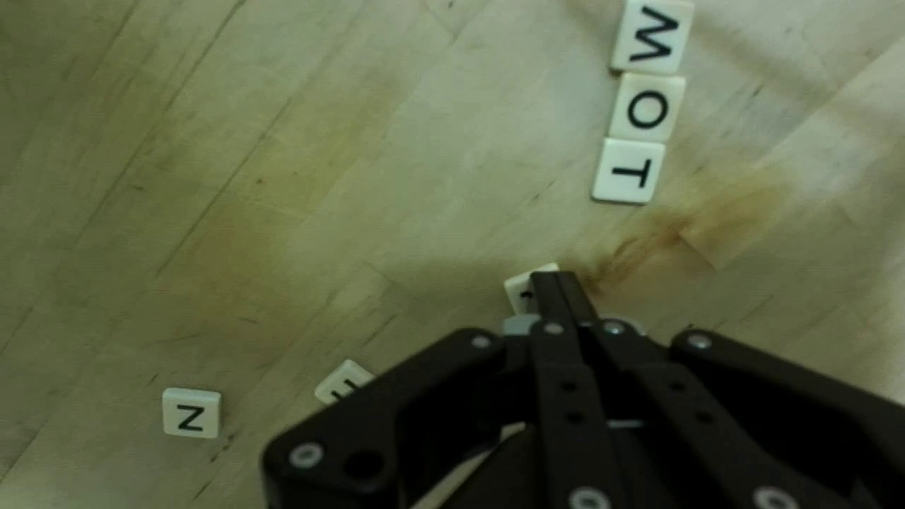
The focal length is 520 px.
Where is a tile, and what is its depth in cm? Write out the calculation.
Location: (633, 158)
Opposite edges: (625, 202), (631, 141)
Size in the image = sqrt((631 - 625)^2 + (202 - 141)^2) = 61 px
Physical size: about 1.8 cm
Distance = focal length * physical size / size in the image = 520 * 1.8 / 61 = 15.3 cm
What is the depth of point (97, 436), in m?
0.190
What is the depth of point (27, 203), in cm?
15.1
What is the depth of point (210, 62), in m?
0.138
